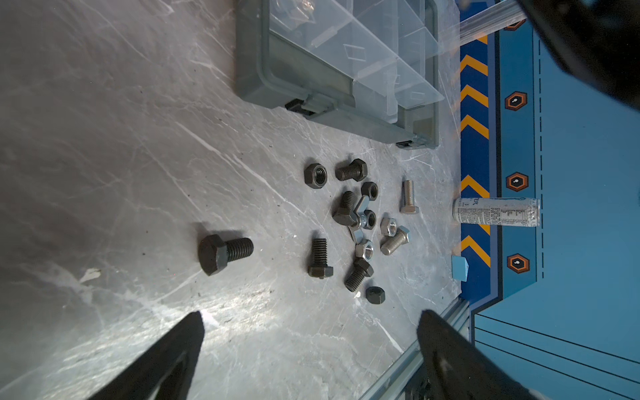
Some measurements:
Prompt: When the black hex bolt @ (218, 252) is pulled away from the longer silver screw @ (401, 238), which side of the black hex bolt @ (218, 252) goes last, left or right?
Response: right

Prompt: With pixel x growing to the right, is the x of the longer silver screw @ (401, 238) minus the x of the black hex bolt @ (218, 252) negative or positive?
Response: positive

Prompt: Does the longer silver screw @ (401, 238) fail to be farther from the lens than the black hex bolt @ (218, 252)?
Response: no

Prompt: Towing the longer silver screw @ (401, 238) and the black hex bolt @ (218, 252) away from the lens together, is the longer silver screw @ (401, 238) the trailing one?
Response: no

